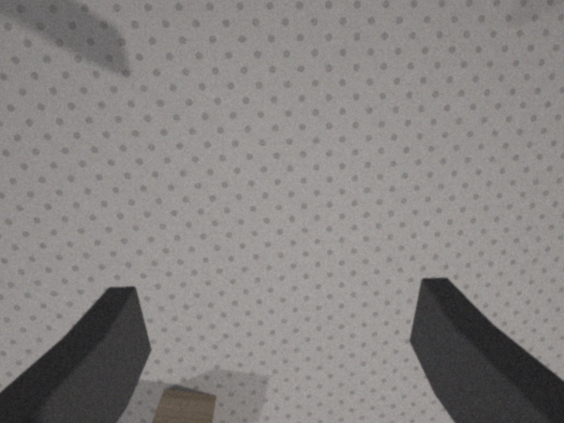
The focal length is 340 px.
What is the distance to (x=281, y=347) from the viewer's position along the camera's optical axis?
26.4cm

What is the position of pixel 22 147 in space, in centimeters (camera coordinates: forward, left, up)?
(21.6, 16.5, 4.1)

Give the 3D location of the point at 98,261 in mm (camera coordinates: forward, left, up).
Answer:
(238, 129, -35)

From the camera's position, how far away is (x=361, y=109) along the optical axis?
22.3cm

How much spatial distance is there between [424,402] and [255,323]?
167 mm

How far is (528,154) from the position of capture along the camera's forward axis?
0.781 feet

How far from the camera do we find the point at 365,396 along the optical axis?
0.281 metres

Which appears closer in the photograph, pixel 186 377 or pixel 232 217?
pixel 232 217

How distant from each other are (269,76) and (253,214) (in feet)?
0.302

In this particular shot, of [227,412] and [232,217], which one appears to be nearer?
[232,217]

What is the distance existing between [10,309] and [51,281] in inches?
1.46

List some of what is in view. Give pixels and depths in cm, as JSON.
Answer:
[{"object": "cube", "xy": [183, 415], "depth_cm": 24.8}]

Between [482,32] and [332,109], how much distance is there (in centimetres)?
10.9

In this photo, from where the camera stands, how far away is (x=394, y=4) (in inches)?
8.21

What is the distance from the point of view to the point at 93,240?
23.4cm

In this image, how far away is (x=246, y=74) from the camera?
21.3 centimetres

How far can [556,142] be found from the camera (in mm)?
237
